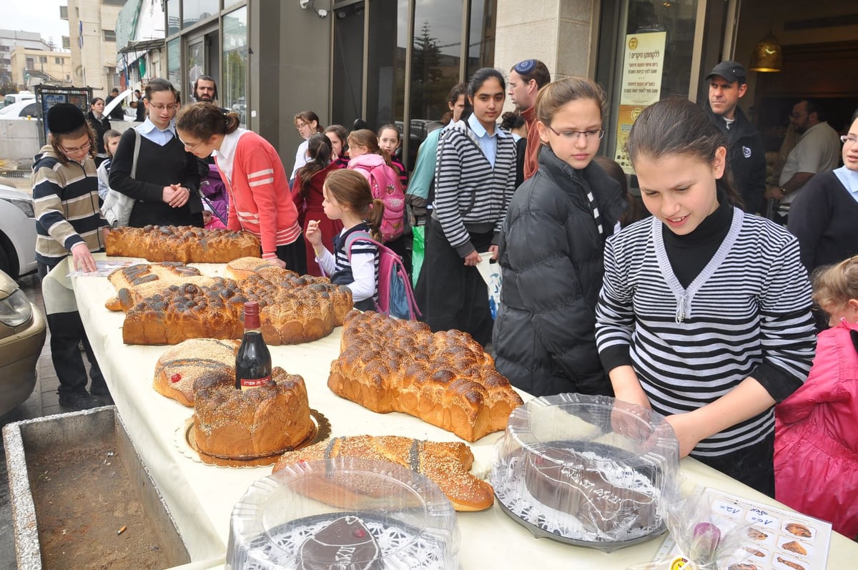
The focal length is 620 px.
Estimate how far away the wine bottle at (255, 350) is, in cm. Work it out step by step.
Opposite edges: (253, 301), (253, 387)
Physical size ≈ 28.2 cm
Apparent size = 387 − 301 = 86 px
Distance = focal length × physical size ÷ apparent size = 620 × 28.2 ÷ 86 = 203.3 cm
